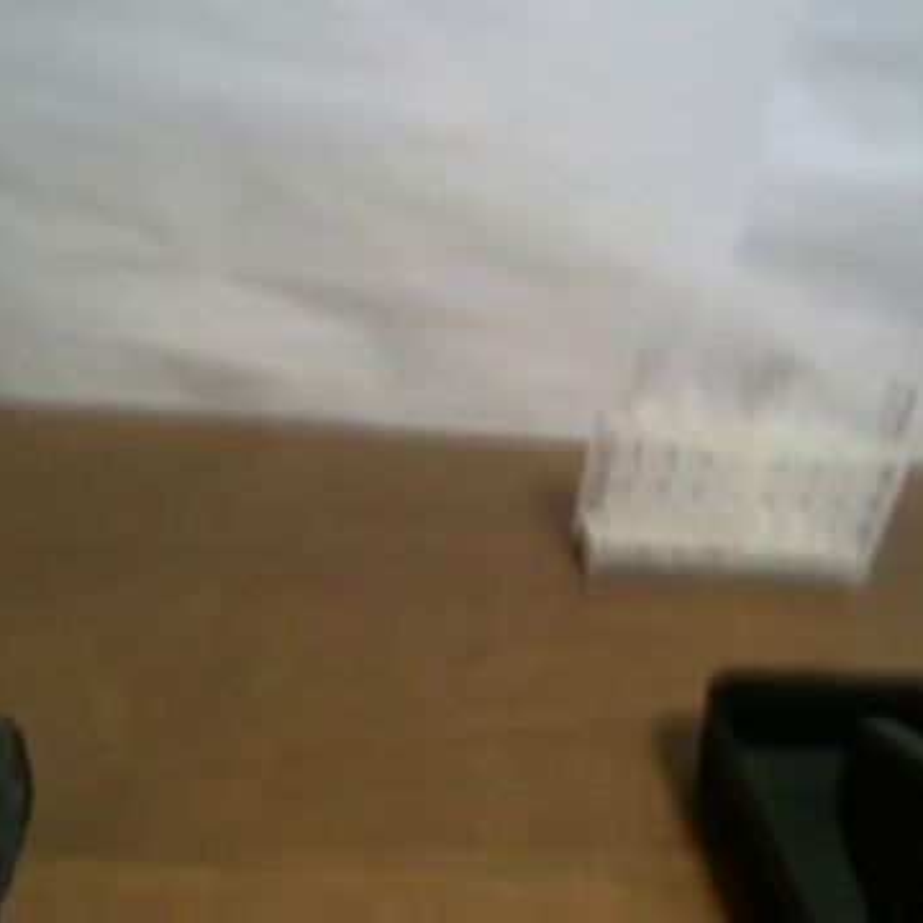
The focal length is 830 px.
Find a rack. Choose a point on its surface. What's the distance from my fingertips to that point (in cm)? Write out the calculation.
Where the fingertips would meet: at (431, 770), depth ≈ 9.7 cm
Rack: at (744, 475), depth ≈ 47.7 cm
Ahead = object depth - fingertip depth = 47.7 - 9.7 = 38.0 cm
Right of the fingertips ≈ 18.1 cm
Down from the fingertips ≈ -2.9 cm
Total distance = √(ahead² + right² + down²) = √(38.0² + 18.1² + (-2.9)²) = 42.2 cm
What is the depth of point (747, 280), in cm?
62.0
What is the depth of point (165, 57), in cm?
52.8
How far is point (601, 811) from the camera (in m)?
0.338
